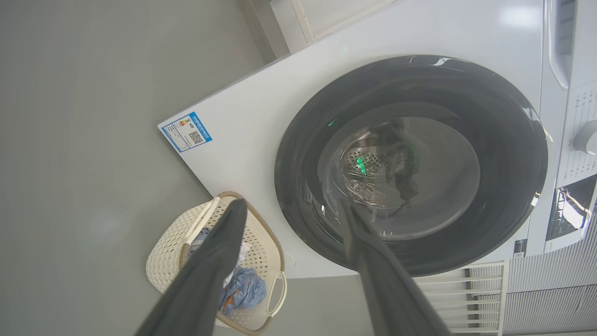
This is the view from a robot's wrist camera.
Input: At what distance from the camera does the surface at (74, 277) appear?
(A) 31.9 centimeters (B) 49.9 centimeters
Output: (A) 31.9 centimeters
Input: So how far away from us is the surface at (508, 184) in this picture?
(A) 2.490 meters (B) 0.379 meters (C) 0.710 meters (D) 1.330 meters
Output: (B) 0.379 meters
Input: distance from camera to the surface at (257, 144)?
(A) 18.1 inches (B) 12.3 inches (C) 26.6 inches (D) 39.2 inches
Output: (A) 18.1 inches
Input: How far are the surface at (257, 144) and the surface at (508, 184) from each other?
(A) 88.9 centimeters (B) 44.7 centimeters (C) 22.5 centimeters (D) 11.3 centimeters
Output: (B) 44.7 centimeters
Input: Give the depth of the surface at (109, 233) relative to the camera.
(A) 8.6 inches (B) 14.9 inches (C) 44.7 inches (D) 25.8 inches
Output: (B) 14.9 inches
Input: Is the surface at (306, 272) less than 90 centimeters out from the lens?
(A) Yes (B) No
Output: (A) Yes
